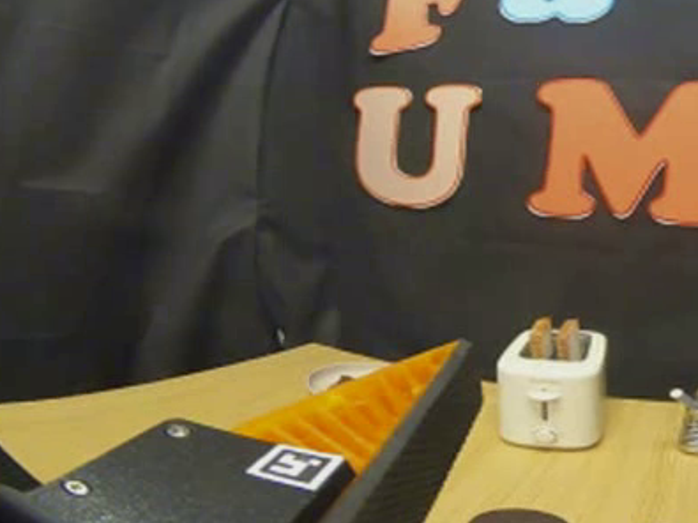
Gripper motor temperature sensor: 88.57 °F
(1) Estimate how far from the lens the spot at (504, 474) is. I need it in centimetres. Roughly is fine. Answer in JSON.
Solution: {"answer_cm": 69}
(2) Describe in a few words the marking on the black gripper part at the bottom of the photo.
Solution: black-and-white square marker
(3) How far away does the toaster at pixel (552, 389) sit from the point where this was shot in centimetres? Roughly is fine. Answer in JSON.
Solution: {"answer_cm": 68}
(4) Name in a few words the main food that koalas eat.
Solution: eucalyptus leaves
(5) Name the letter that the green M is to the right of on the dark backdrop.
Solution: The M is orange rather than green, and it is to the right of the letter U.
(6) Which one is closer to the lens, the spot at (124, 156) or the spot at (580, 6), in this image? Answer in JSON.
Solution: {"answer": "spot at (580, 6)"}
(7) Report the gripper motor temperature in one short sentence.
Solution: The gripper motor temperature is 88.57 °F.
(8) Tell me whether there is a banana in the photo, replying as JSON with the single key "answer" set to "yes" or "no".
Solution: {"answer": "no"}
